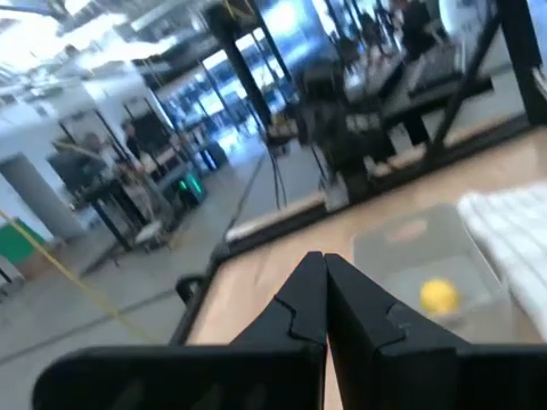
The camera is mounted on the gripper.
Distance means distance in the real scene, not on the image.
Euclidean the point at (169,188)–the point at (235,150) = 3ft
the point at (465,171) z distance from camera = 2ft
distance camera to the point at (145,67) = 16ft
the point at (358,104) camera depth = 2ft
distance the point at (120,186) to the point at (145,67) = 6ft
